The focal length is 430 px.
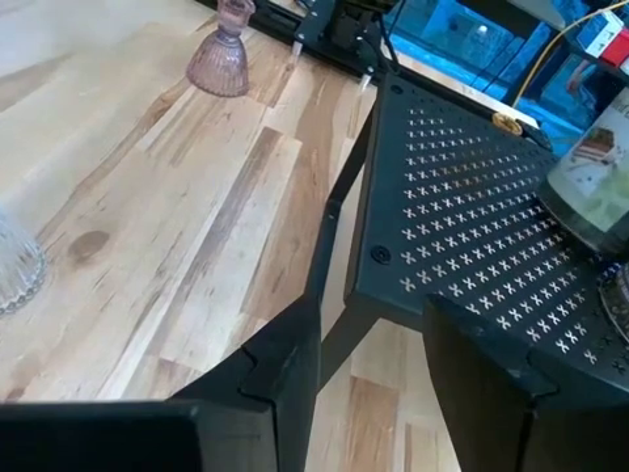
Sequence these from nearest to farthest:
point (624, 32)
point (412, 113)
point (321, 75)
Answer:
point (412, 113) → point (321, 75) → point (624, 32)

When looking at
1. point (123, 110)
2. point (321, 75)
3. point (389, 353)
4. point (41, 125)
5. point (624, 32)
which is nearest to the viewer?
point (389, 353)

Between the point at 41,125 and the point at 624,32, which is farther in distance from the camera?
the point at 624,32

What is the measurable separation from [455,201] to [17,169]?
301mm

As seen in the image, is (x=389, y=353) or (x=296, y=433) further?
(x=389, y=353)

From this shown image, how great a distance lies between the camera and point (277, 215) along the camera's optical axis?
1.235 ft

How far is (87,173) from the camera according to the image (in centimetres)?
33.3

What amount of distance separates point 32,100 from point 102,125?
2.21 inches

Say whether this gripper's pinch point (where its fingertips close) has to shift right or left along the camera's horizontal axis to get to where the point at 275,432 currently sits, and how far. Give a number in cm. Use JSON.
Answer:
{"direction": "left", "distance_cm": 2.2}

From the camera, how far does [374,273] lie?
0.176 meters

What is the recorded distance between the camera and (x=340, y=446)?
261 mm

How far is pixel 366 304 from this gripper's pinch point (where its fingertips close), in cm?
6.4

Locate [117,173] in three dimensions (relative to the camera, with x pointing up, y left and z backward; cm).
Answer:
(4.9, 15.5, -34.3)

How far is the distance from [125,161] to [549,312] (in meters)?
0.324

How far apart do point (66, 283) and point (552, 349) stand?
0.900 feet

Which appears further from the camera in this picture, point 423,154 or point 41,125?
point 41,125

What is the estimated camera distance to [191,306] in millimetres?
291

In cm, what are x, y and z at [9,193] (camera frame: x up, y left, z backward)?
(2.9, 20.6, -29.9)

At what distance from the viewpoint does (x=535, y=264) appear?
224 mm

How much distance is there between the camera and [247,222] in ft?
1.174

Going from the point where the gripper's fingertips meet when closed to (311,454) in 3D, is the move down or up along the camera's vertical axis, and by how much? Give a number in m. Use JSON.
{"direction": "down", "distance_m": 0.111}

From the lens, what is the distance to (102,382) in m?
0.241

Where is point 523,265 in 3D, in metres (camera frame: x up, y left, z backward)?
(-0.016, -0.111, -0.219)

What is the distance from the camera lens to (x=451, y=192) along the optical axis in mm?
241

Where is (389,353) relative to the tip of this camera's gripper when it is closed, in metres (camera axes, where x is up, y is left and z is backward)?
(-0.070, -0.041, -0.212)

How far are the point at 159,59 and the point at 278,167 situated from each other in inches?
7.37

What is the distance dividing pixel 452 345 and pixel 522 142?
0.303 metres
